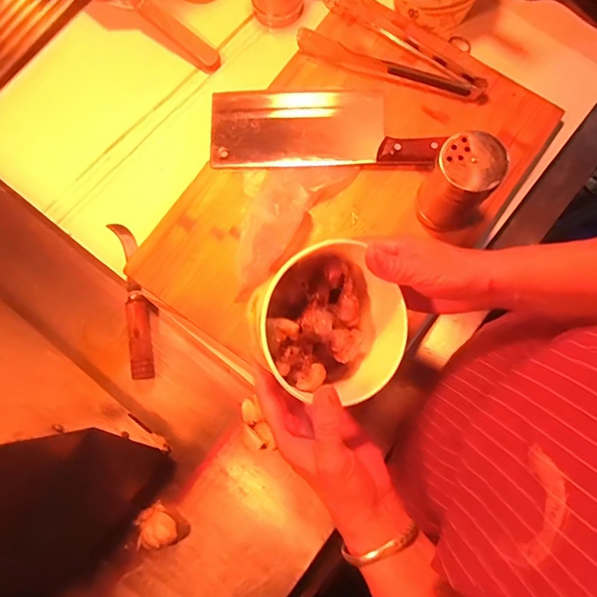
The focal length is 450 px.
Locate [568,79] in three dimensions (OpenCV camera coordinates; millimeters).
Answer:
(326, -264, 542)

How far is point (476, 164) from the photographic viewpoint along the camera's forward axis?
405 mm

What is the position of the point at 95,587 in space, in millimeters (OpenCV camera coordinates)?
(-224, 318, 494)

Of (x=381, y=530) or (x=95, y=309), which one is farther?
(x=95, y=309)

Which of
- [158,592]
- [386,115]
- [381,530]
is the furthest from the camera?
[386,115]

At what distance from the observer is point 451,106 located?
52.8cm

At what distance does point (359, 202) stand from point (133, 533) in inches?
17.31

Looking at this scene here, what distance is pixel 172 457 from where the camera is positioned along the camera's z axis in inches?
19.58

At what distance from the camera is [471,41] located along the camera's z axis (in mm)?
558

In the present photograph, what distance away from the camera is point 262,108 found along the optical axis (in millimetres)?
536

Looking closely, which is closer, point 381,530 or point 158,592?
point 381,530

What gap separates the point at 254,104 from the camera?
0.537 meters

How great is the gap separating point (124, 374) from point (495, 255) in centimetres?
42.4

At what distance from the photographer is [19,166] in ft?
1.783

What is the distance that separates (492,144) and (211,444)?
419mm

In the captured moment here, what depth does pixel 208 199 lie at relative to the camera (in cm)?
51.6

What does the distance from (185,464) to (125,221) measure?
290 millimetres

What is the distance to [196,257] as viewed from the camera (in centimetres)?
50.0

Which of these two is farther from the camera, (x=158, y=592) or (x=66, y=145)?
(x=66, y=145)

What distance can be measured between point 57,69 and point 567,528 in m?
0.685

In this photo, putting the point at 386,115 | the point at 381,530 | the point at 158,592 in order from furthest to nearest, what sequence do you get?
the point at 386,115 > the point at 158,592 > the point at 381,530

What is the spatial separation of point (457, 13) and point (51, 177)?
523mm

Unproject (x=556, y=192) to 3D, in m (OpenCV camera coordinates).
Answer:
(0.313, -0.128, 0.544)
